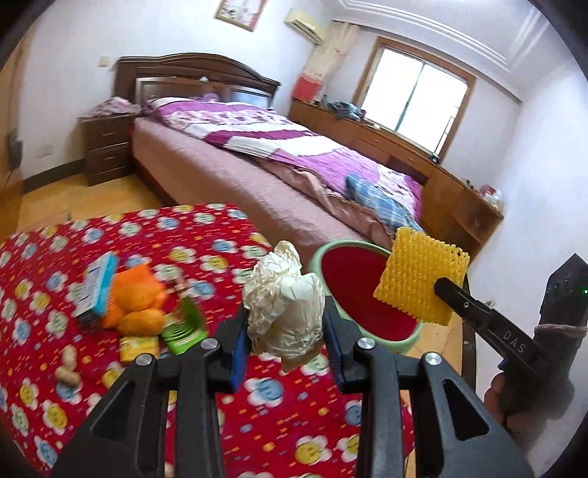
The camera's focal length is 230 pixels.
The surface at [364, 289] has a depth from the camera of 50.3 centimeters.
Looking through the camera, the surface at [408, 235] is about 19.3 centimeters away.
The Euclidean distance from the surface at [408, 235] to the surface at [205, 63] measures 241.1 centimeters.
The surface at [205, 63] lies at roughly 156.7 centimeters from the camera.
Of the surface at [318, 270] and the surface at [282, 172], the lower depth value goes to the surface at [318, 270].
